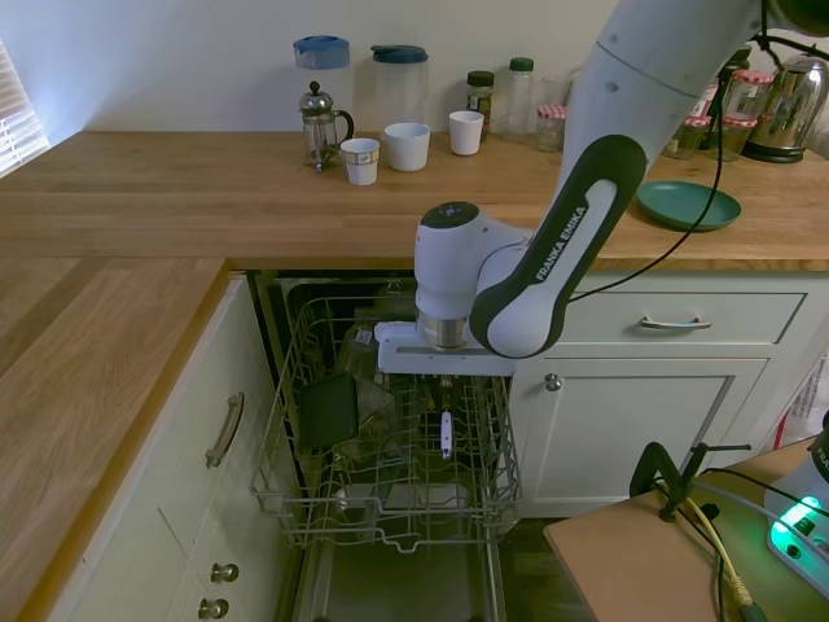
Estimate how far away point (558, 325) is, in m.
0.54
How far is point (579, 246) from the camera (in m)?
0.50
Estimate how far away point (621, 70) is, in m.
0.46
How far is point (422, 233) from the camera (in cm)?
61.0
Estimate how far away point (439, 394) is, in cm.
78.4
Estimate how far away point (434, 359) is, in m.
0.73
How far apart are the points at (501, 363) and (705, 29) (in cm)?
44.6
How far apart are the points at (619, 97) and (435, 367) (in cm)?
42.0
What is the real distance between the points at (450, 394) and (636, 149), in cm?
44.5
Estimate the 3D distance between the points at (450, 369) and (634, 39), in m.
0.46
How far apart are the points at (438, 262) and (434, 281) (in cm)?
2.8
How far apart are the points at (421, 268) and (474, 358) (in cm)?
17.0
